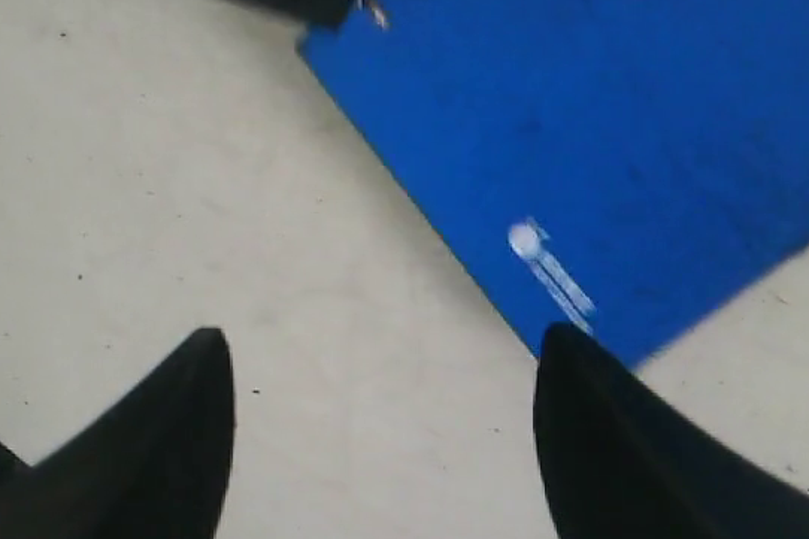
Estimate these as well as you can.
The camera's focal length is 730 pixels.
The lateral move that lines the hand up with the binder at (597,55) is 5.3 centimeters to the right.
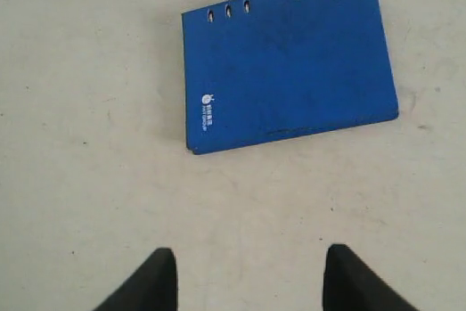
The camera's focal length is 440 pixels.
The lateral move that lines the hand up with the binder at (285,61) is 3.4 centimeters to the right.
